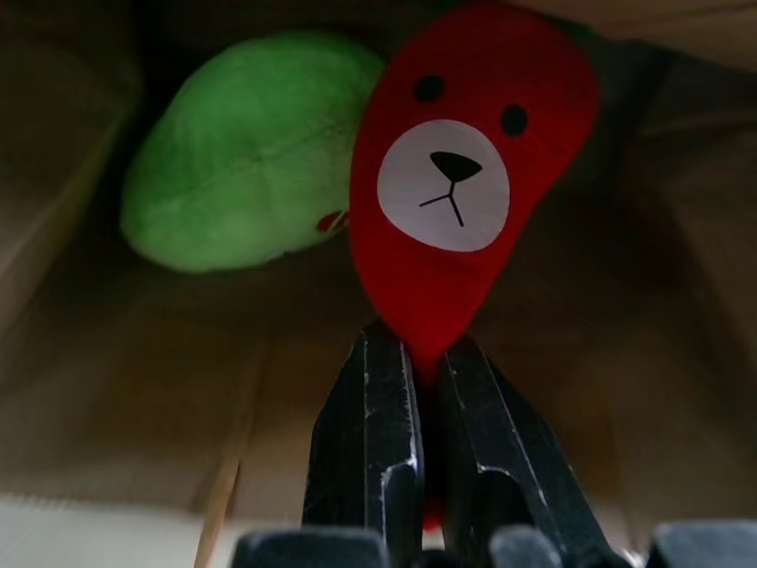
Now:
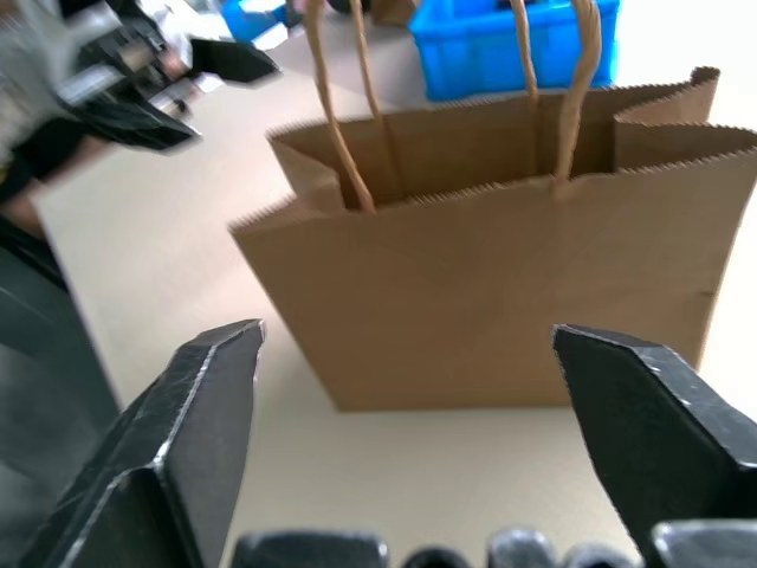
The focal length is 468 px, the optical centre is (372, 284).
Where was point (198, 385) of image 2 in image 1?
on the gripper
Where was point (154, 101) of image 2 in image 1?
out of view
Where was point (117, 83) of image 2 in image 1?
out of view
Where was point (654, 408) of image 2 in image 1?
on the gripper
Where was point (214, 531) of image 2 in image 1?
on the gripper
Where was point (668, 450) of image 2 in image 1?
on the gripper
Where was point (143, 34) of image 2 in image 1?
out of view
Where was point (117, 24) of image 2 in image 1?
out of view
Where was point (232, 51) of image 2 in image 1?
out of view
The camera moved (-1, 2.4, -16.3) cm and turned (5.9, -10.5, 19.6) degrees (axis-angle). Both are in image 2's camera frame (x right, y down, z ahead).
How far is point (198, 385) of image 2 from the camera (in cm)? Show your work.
In image 1: it moves with the camera, so can't triangulate
Depth ~ 6.8 cm
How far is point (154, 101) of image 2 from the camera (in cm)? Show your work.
In image 1: out of view, so can't triangulate
Depth ~ 25.2 cm
